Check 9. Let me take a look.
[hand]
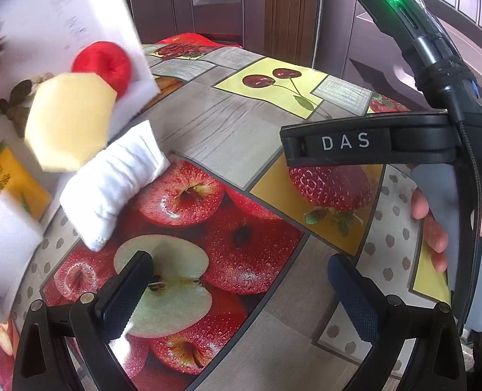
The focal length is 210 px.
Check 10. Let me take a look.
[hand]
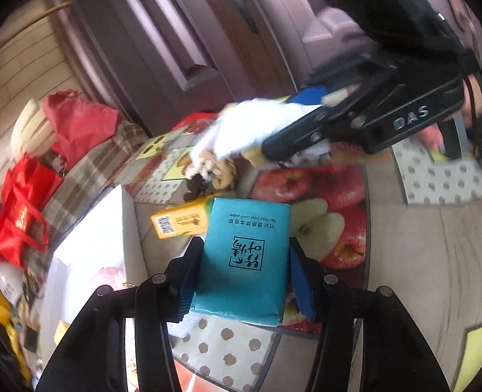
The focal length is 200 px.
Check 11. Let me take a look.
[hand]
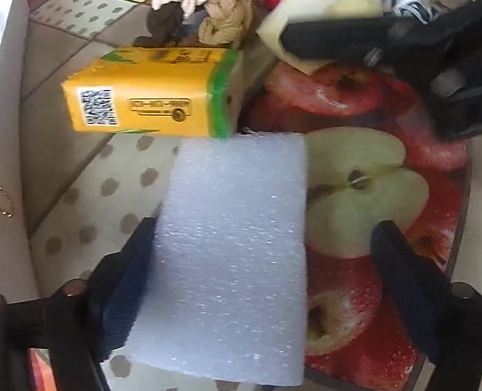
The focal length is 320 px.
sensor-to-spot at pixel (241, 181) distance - 10.8 cm
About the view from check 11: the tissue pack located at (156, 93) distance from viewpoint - 11.0 cm
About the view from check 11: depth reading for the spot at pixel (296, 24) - 10.5 cm
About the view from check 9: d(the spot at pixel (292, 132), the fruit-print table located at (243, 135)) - 8.6 cm
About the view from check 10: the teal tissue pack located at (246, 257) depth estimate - 9.9 cm
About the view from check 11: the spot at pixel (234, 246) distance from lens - 9.7 cm
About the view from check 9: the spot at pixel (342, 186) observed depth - 14.0 cm
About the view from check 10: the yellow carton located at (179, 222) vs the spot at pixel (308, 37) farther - The spot at pixel (308, 37)
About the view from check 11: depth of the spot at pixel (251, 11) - 14.3 cm
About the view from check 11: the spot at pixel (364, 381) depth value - 9.3 cm
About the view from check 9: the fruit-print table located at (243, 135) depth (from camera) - 16.9 cm
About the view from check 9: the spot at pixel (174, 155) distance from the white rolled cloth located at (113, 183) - 6.0 cm
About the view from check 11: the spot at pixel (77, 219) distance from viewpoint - 12.8 cm
